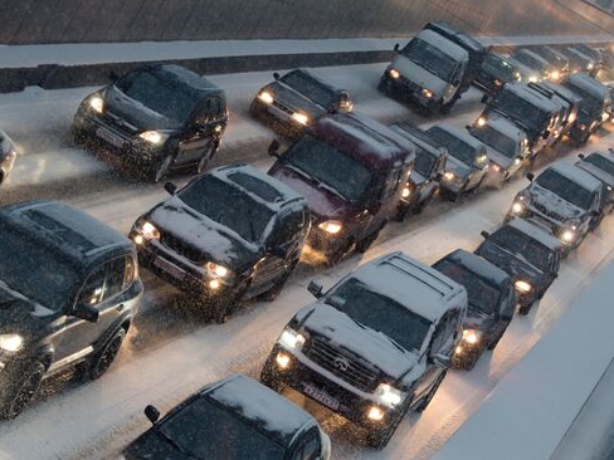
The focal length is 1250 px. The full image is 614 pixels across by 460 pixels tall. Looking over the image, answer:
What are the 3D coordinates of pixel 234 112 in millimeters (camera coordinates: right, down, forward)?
(-1693, -2754, 29287)

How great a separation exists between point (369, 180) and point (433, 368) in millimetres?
6346

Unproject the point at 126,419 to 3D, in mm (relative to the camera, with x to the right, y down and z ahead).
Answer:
(-1947, 2043, 13475)

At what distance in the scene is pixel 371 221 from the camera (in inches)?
902

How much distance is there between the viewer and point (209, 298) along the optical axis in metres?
16.9

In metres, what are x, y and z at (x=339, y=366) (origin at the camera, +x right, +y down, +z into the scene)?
(0.39, 1.65, 15.18)

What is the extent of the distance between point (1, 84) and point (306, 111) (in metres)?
8.84

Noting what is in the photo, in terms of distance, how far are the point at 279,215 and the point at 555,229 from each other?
15.1m

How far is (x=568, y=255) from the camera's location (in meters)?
32.3

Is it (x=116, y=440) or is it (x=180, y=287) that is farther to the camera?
(x=180, y=287)

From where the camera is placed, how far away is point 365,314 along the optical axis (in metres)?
16.0

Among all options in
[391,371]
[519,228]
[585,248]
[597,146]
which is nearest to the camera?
[391,371]

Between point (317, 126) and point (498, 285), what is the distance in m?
4.21

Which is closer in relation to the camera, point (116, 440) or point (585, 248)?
point (116, 440)

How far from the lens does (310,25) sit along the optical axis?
1622 inches

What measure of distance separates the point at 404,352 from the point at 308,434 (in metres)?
4.09

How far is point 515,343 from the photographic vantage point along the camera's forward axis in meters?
23.5

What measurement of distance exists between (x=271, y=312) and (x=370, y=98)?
2060 centimetres

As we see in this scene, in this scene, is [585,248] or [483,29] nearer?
[585,248]

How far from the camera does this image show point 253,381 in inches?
480

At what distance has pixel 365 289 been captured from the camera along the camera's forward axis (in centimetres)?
1641

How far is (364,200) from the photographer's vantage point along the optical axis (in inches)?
863

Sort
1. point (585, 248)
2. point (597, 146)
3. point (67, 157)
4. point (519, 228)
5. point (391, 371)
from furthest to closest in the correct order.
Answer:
point (597, 146) → point (585, 248) → point (519, 228) → point (67, 157) → point (391, 371)
